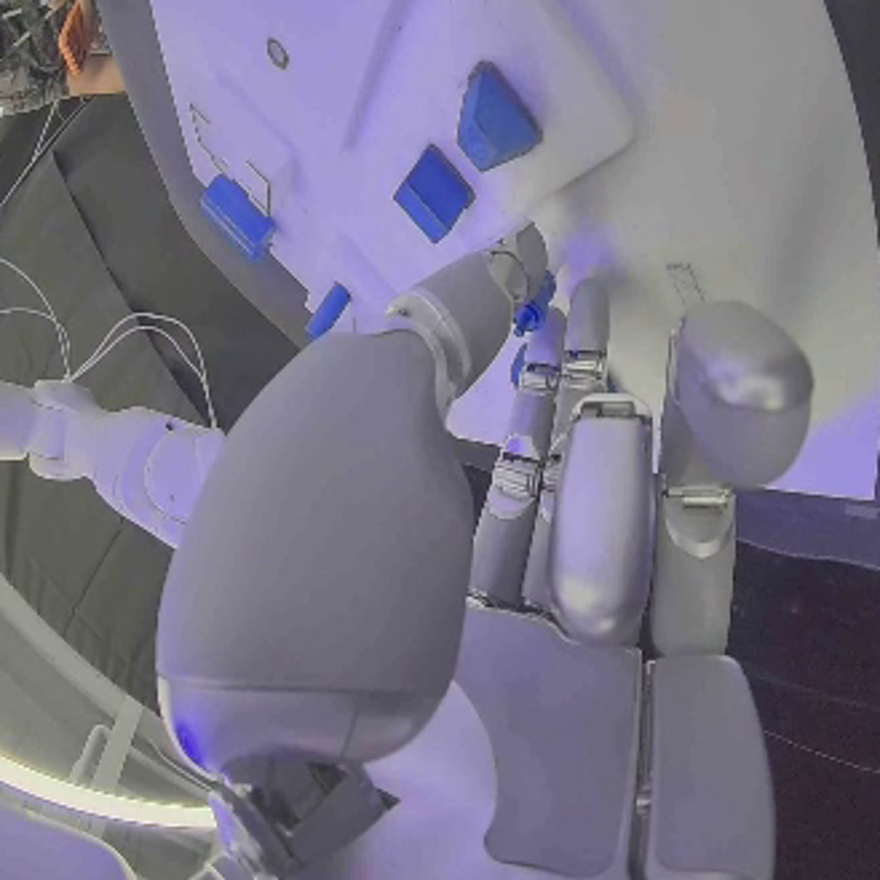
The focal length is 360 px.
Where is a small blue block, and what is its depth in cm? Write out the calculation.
Position in the image: (496, 127)
Opposite edges: (466, 90), (514, 157)
Size in pixels = √((514 - 466)² + (157 - 90)²) = 82 px
Real size ≈ 2.0 cm
Distance from the camera = focal length · real size / size in pixels = 360 · 2.0 / 82 = 8.8 cm
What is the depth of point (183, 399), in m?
1.192
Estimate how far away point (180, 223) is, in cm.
65.3
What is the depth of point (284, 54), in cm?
11.7
